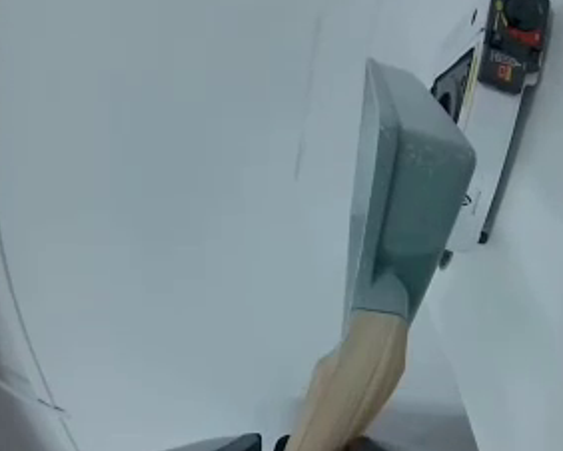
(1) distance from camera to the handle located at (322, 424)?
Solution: The depth is 9.3 centimeters.
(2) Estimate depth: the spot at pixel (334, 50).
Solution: It's 58.2 centimeters away.
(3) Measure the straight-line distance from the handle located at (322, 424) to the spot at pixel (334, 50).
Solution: That's roughly 65.3 centimeters.
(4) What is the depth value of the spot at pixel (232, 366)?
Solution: Estimated at 83.4 centimeters.
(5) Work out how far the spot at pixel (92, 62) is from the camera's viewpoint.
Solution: It's about 70.6 centimeters away.
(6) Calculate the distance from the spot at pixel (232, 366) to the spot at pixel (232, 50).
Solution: It comes to 82.0 centimeters.
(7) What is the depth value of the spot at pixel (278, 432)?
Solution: It's about 87.6 centimeters away.
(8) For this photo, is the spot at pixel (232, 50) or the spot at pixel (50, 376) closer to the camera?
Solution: The spot at pixel (232, 50) is nearer the lens.
